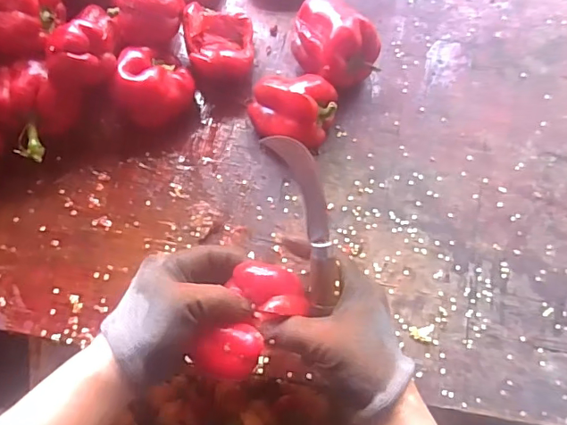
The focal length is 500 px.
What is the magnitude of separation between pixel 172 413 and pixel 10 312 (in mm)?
272

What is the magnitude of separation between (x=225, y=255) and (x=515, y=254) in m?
0.311

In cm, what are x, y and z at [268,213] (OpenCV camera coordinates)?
(-1.6, 0.1, 53.3)

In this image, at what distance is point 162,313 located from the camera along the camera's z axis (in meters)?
0.356

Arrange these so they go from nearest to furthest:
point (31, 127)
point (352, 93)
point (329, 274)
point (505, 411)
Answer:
point (329, 274)
point (505, 411)
point (31, 127)
point (352, 93)

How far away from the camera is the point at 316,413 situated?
0.650 m

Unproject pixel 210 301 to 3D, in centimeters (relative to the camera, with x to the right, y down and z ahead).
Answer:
(-5.4, 6.6, 36.7)

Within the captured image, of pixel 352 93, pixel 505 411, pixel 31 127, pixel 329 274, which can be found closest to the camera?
pixel 329 274

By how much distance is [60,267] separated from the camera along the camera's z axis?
51.0cm

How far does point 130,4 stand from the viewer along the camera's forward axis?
0.514m

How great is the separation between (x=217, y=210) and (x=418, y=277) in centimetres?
22.0

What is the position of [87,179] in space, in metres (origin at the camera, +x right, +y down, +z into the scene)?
(-0.215, -0.037, 0.544)

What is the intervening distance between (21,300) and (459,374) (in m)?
0.438

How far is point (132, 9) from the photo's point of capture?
517 millimetres

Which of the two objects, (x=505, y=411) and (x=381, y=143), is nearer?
(x=505, y=411)

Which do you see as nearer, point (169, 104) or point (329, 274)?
point (329, 274)

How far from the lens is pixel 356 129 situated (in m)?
0.569

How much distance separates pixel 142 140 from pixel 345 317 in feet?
1.005

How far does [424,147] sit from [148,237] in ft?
1.050

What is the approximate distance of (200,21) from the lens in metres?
0.545

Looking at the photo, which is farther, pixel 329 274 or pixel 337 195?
pixel 337 195

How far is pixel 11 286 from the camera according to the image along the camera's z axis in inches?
19.88

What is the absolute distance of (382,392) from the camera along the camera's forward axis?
1.191 ft
